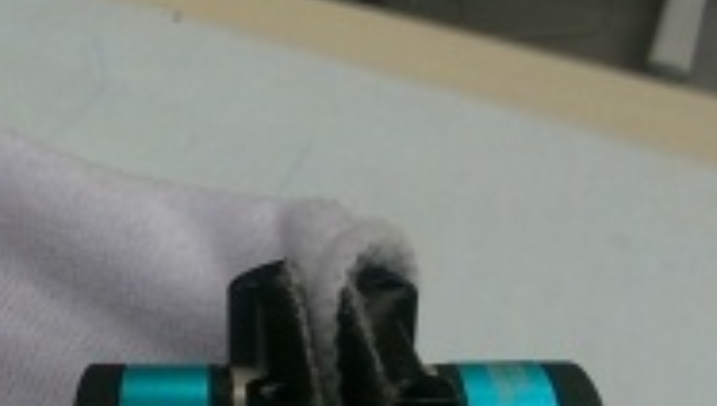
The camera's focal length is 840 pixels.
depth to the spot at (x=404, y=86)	28.9 cm
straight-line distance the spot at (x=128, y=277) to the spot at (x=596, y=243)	14.0 cm
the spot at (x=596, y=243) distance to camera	24.0 cm
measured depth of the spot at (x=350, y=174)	24.9 cm
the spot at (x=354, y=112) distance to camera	27.2 cm
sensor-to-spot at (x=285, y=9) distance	34.2 cm
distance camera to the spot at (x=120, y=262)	14.9 cm
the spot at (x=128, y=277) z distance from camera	15.0 cm
